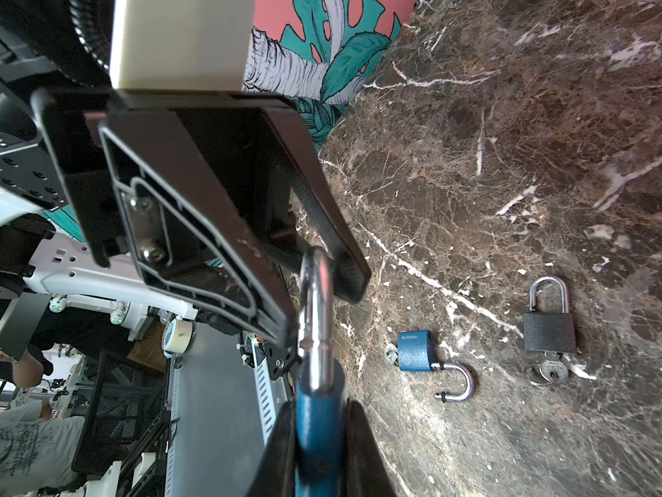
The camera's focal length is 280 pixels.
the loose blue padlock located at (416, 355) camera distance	28.4 centimetres
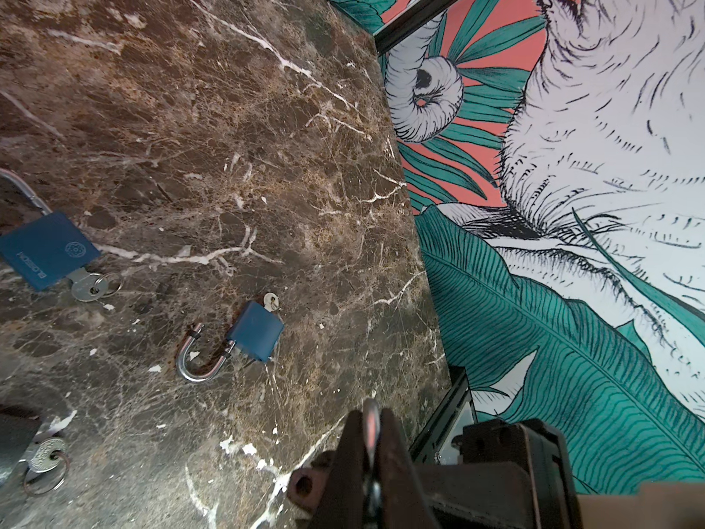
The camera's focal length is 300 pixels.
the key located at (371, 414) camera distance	8.7 centimetres
